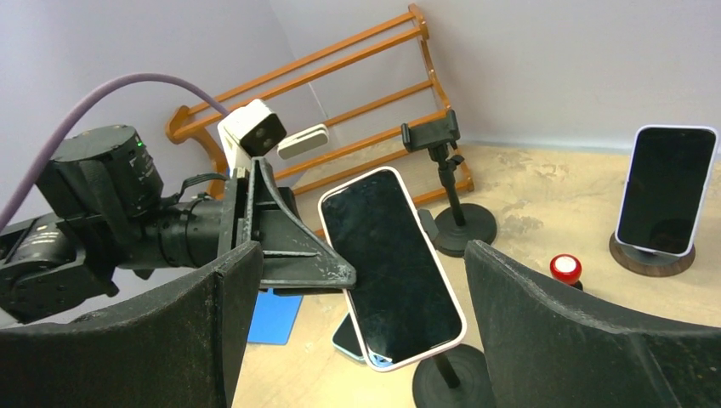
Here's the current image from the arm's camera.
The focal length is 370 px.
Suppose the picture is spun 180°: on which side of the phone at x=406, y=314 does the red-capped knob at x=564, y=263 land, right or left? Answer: left
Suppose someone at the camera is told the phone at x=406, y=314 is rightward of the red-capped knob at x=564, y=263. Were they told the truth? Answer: no
